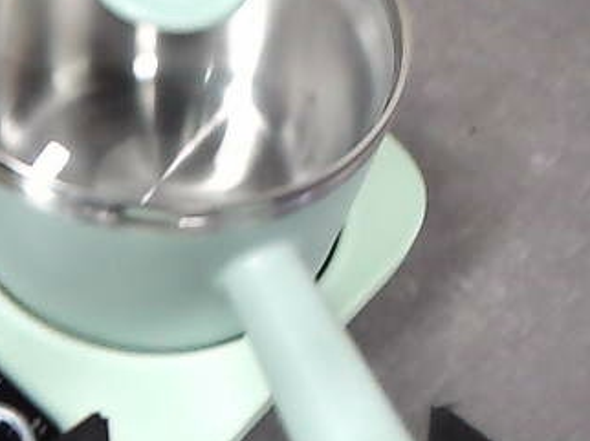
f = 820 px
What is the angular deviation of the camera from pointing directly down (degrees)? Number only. 35
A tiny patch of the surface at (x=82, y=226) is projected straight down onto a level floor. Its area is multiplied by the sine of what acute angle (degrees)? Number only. 3
